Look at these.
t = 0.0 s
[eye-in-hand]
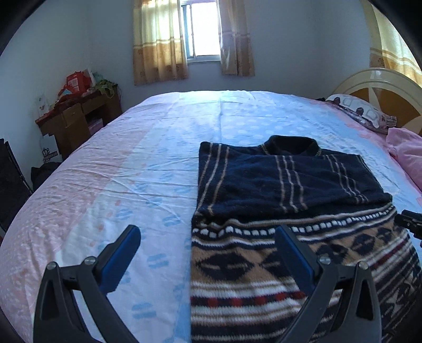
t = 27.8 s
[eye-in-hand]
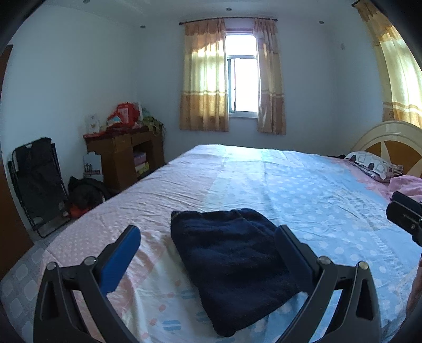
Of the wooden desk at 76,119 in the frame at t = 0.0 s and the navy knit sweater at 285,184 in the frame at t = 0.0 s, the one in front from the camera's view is the navy knit sweater.
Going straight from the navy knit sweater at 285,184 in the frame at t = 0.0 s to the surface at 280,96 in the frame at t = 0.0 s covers 97 centimetres.
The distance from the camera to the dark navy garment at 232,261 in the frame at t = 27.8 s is 23 centimetres.
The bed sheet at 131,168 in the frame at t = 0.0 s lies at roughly 33 centimetres from the camera.
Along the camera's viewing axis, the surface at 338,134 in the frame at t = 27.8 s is 166 centimetres out.
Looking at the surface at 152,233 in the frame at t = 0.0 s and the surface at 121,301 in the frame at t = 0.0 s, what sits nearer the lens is the surface at 121,301 in the frame at t = 0.0 s.
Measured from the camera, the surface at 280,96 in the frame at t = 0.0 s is 92 centimetres away.
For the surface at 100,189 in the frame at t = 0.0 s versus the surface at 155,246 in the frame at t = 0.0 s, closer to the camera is the surface at 155,246 in the frame at t = 0.0 s.
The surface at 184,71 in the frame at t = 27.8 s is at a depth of 190 centimetres.
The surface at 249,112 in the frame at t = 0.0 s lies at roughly 60 centimetres from the camera.
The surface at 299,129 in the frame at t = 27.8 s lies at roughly 184 centimetres from the camera.
